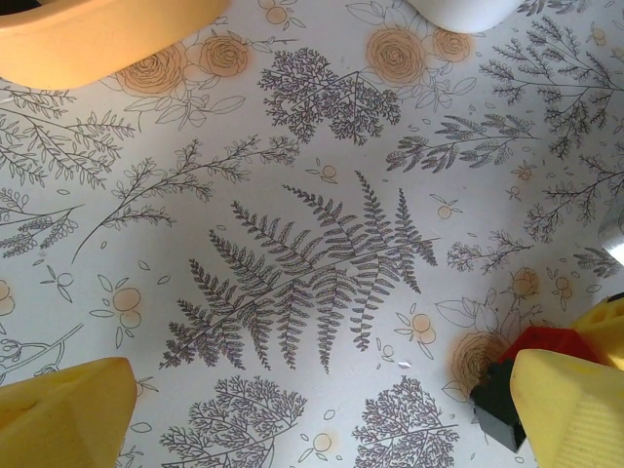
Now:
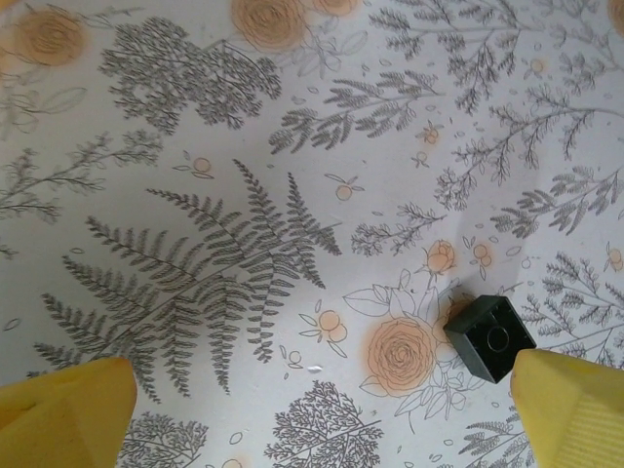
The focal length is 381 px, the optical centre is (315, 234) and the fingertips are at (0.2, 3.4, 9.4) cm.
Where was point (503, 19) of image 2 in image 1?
[598, 79]
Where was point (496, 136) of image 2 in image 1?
[585, 181]
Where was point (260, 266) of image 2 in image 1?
[368, 265]
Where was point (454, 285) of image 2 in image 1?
[536, 310]
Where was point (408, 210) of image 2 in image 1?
[499, 235]
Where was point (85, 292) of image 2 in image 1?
[222, 263]
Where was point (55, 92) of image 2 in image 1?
[222, 97]
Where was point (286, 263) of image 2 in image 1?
[389, 266]
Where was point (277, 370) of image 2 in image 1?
[371, 359]
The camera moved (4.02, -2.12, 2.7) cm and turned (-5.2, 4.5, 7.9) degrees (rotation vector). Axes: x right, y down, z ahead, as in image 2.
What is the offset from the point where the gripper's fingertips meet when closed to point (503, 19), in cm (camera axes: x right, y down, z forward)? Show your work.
Match in image 1: (598, 79)
Lens distortion: small
Without the rotation = (598, 79) rotated by (5.2, -4.5, -7.9) degrees = (540, 11)
Shift in x = 540 - 503 = 37 px
Pixels from centre = 540 - 315 = 225 px
Depth = (focal length * move right - pixels from centre * move ahead) / shift = (381 * 4.02 - 225 * 2.7) / 37 = (1531.62 - 607.5) / 37 = 924.12 / 37 = 25.0 cm
Right of the camera: about 12.6 cm
Down from the camera: about -14.4 cm
Offset = (right, down, depth) - fingertips = (12.6, -14.4, 25.0) - (0.2, 3.4, 9.4) = (12.4, -17.8, 15.6) cm
Would the fingertips close on that exact spot? no
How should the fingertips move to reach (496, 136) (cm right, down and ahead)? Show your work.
Match in image 1: (585, 181)
Lens distortion: small
Without the rotation = (585, 181) rotated by (5.2, -4.5, -7.9) degrees = (536, 115)
Shift in x = 536 - 496 = 40 px
Pixels from centre = 536 - 315 = 221 px
Depth = (focal length * move right - pixels from centre * move ahead) / shift = (381 * 4.02 - 221 * 2.7) / 40 = (1531.62 - 596.7) / 40 = 934.92 / 40 = 23.4 cm
Right of the camera: about 11.2 cm
Down from the camera: about -6.1 cm
Offset = (right, down, depth) - fingertips = (11.2, -6.1, 23.4) - (0.2, 3.4, 9.4) = (11.0, -9.5, 14.0) cm
Would the fingertips close on that exact spot? no
